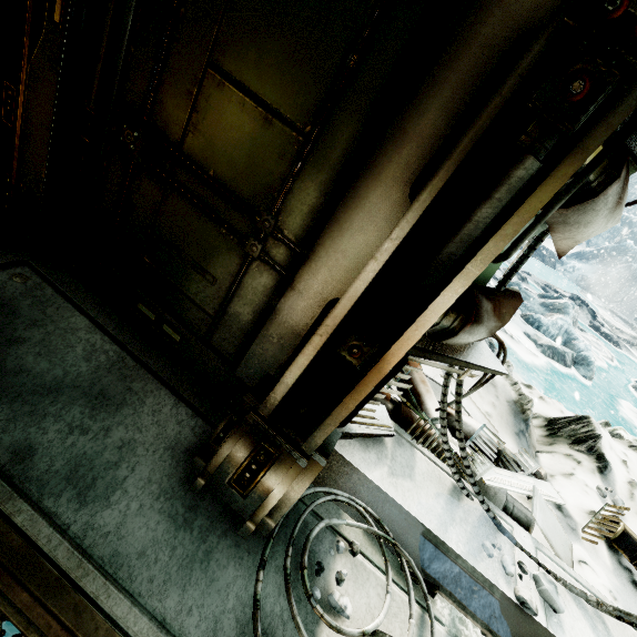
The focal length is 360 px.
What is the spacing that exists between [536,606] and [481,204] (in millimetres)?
2432

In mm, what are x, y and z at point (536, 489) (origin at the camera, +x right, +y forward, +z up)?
(1735, 2792, -1356)

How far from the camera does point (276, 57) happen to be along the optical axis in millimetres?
1263

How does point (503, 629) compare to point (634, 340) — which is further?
point (634, 340)

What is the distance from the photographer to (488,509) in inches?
94.2

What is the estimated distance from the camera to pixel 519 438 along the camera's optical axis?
172 inches

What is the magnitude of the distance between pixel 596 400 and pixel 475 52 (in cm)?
1328

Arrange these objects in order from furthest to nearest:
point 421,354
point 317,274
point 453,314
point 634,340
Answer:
point 634,340
point 421,354
point 453,314
point 317,274

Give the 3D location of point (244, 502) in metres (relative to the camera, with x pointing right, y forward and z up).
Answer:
(-0.32, 1.59, -0.80)

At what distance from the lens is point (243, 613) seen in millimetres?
1383

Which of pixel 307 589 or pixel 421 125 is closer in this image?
pixel 421 125

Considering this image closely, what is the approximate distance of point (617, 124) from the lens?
2.66ft

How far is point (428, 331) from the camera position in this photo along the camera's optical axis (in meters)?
1.73

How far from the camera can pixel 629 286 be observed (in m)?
34.9

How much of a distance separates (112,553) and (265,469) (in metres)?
0.59

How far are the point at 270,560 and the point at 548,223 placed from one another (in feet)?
6.21

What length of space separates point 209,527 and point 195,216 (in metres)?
1.36

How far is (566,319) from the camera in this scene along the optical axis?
39.8ft

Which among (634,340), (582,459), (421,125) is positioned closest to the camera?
(421,125)

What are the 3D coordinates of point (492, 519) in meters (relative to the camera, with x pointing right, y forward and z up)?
(1.18, 2.40, -1.36)

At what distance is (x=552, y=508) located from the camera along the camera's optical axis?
10.9 ft

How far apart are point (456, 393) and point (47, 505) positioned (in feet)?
6.86
